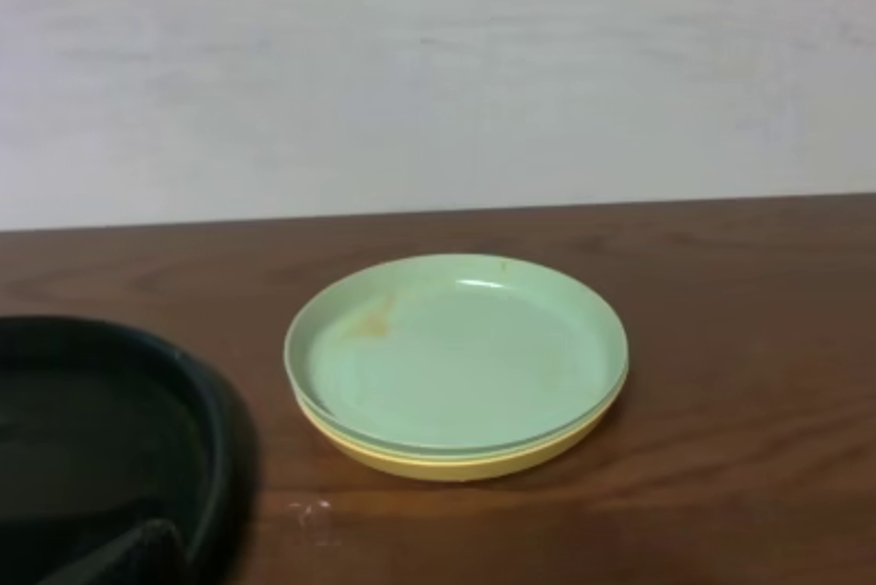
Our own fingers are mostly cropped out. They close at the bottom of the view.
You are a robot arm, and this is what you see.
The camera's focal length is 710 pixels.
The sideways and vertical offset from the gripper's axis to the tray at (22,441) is 25.4cm to the left and 14.1cm down.
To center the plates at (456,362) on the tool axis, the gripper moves 3.8cm to the left and 12.7cm down.
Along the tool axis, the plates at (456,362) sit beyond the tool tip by 28.4cm.
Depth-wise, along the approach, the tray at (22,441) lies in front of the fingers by 22.4cm.
